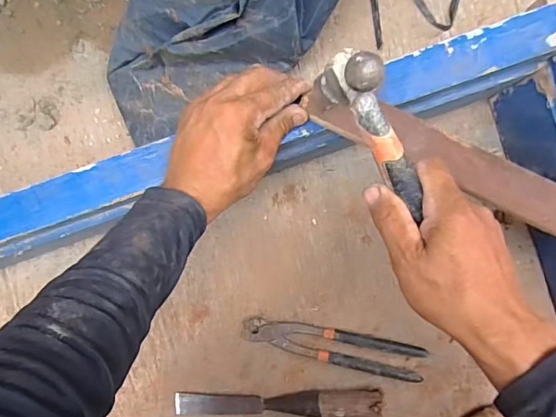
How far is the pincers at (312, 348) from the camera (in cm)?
56.4
